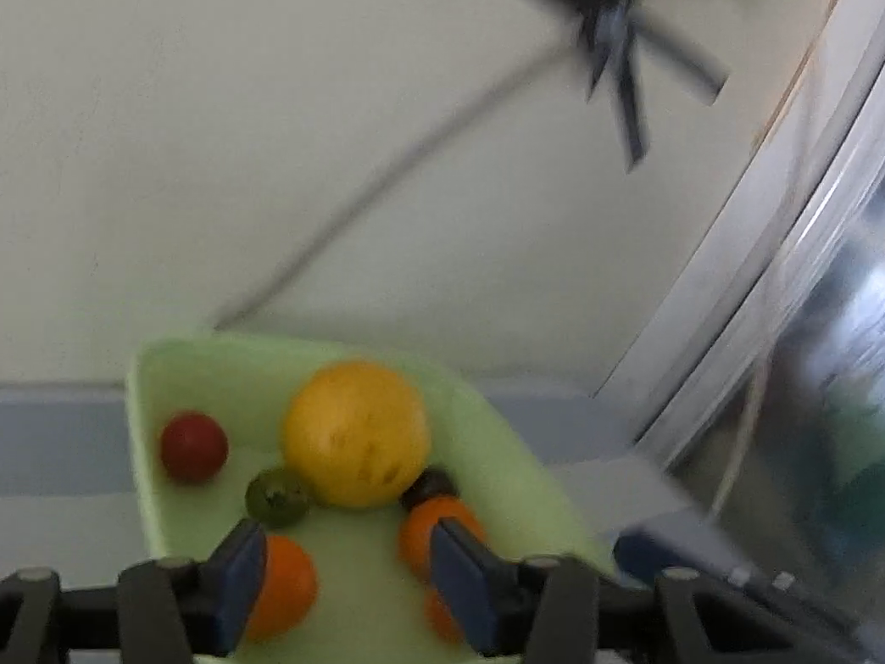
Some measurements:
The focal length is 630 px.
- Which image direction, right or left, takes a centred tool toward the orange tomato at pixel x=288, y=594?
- Left
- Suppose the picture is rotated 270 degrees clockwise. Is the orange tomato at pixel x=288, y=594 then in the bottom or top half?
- Bottom
